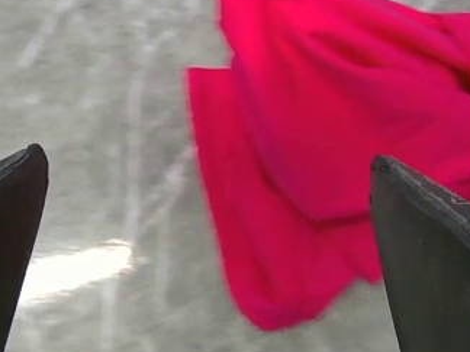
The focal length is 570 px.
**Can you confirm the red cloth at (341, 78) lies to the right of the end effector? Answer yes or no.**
Yes.

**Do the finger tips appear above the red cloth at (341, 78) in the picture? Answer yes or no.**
No.

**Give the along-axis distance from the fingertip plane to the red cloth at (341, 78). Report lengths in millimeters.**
116 millimeters from the fingertips.

